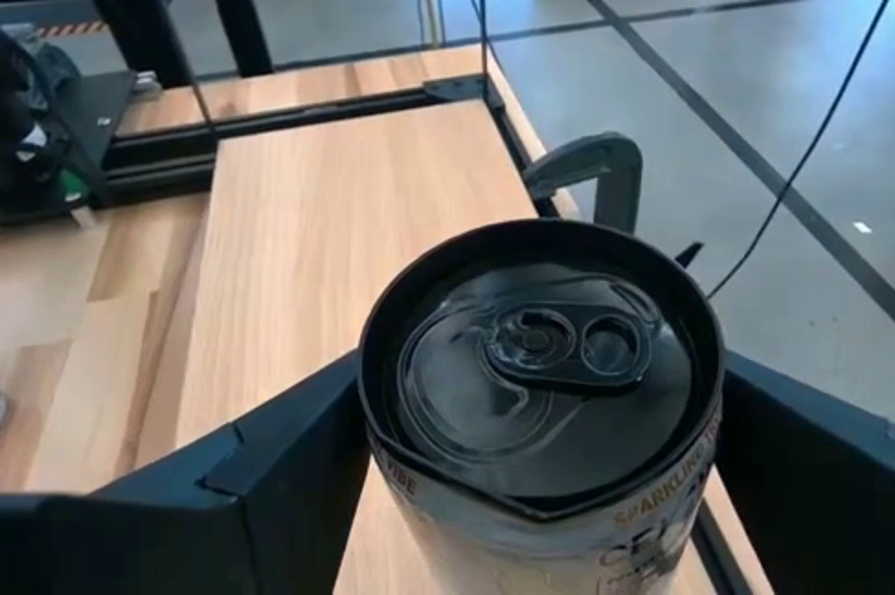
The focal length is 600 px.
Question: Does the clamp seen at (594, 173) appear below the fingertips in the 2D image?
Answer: no

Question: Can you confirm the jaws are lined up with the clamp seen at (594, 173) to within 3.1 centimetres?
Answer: no

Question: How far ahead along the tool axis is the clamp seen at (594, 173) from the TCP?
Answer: 316 millimetres

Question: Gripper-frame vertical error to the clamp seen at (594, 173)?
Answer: 29 millimetres down

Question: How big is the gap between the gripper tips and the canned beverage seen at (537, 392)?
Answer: 22 millimetres

